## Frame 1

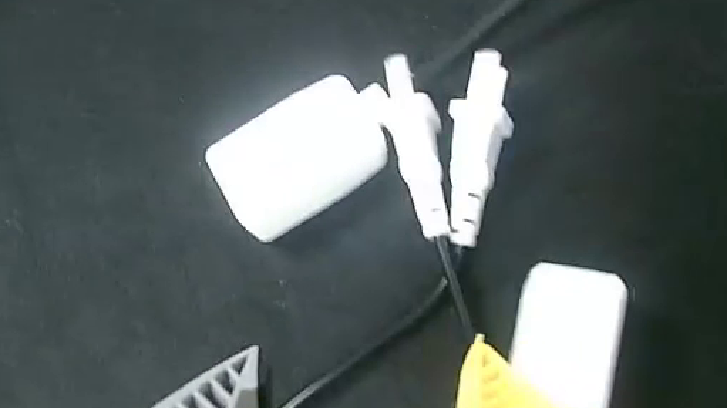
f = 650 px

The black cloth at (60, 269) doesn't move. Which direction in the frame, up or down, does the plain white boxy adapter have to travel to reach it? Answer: down
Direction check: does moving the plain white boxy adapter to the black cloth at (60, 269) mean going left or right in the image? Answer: left
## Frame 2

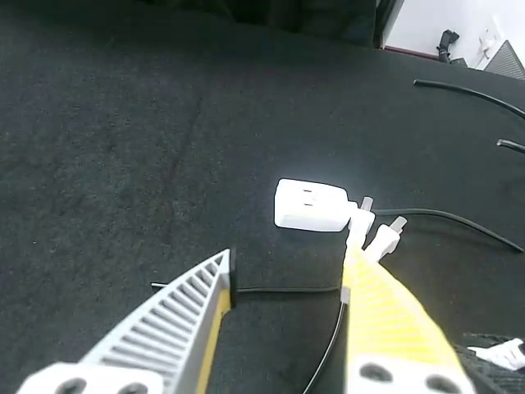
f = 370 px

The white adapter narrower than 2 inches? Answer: yes
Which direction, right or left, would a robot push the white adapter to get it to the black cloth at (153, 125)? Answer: left
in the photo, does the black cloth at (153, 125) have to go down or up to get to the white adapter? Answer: down
